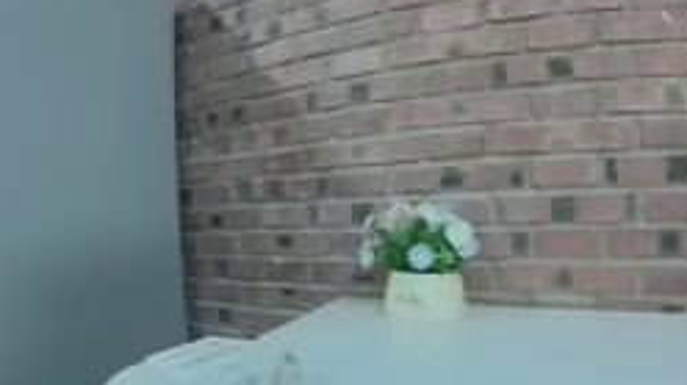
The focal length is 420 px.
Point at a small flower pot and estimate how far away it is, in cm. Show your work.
Position in the image: (414, 294)
Edges: (386, 296), (464, 296)
Size in the image = 464 − 386 = 78 px
Actual size ≈ 11.6 cm
Depth = focal length × actual size / size in the image = 420 × 11.6 / 78 = 62.5 cm
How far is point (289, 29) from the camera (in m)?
0.80
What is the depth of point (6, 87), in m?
0.55
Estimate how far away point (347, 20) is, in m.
0.74
